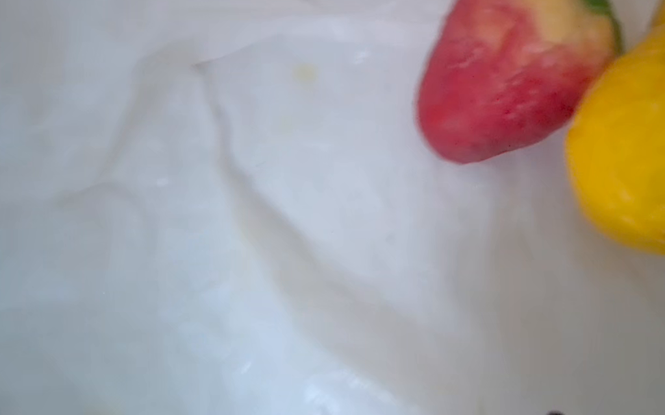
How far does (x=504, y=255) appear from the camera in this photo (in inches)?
5.77

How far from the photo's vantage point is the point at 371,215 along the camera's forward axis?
0.553 feet

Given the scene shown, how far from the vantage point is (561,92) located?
11.0cm

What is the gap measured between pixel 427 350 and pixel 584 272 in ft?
0.198

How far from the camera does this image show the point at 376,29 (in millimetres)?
179

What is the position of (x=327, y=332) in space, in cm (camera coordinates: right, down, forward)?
(0.0, 4.4, 16.9)

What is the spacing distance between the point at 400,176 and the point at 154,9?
0.150 metres

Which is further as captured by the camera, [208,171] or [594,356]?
[208,171]

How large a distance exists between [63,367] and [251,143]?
4.75 inches

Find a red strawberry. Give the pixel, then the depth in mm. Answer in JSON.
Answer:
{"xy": [518, 51], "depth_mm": 111}

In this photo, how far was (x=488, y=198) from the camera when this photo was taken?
151 mm

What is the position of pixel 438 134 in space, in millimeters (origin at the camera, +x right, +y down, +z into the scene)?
(34, -22, 133)

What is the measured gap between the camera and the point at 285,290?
0.587ft

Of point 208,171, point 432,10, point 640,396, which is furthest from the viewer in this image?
point 208,171

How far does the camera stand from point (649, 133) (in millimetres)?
90

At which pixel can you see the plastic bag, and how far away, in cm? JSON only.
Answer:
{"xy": [65, 151], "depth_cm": 24.0}

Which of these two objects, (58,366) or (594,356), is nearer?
(594,356)

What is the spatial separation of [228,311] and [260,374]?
1.05 inches

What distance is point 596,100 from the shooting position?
0.336 ft
